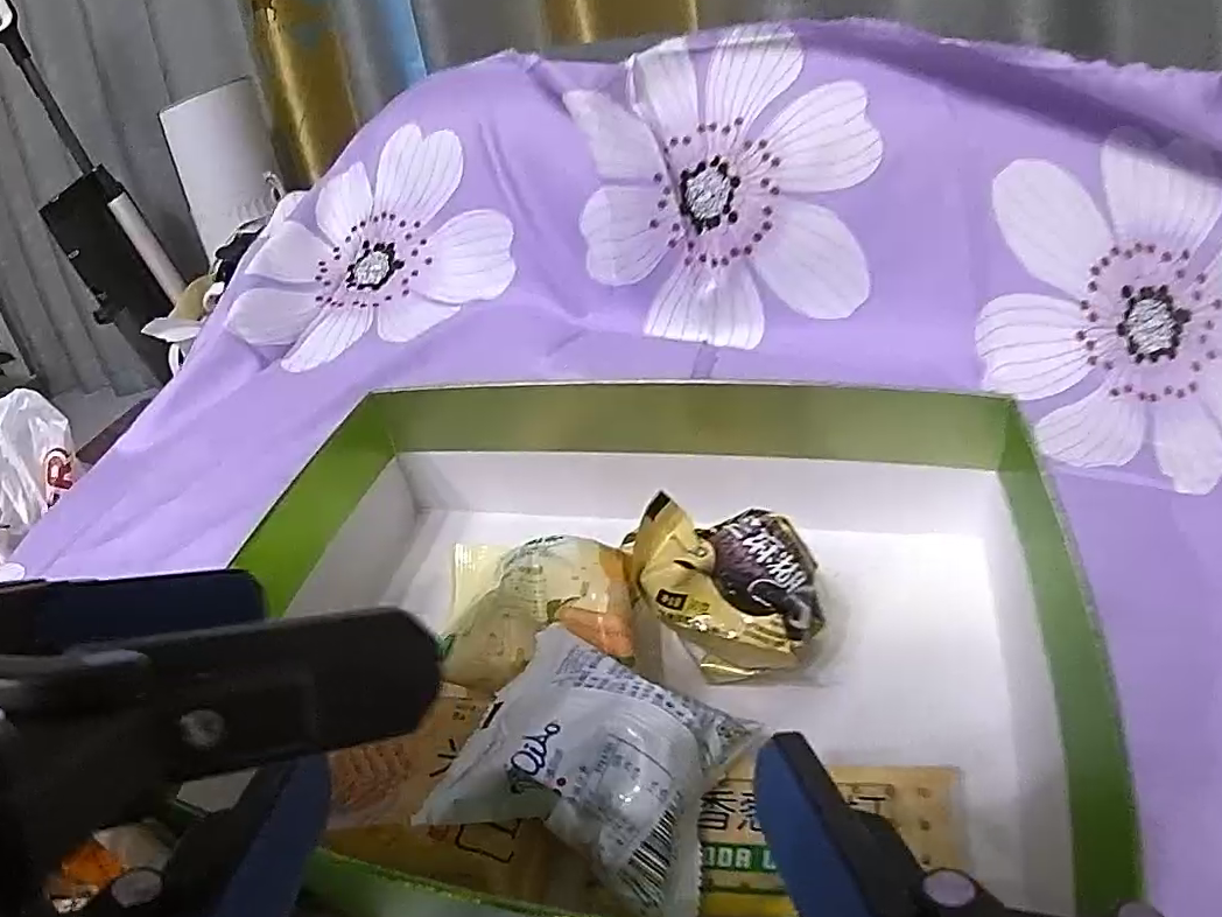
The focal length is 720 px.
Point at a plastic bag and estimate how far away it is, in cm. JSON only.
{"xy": [0, 485], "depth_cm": 63.2}
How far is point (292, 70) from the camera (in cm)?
89.6
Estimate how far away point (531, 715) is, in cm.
18.0
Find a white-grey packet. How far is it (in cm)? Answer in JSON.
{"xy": [606, 777], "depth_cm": 16.2}
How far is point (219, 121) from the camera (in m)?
0.852
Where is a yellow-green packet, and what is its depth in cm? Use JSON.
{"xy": [536, 602], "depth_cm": 24.0}
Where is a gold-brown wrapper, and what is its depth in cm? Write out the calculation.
Location: (735, 579)
Edge pixels: (664, 494), (798, 664)
Apparent span = √((798 − 664)² + (664 − 494)²) = 216 px
Real span ≈ 7.0 cm
Distance from the camera = focal length × real span / apparent span = 720 × 7.0 / 216 = 23.3 cm
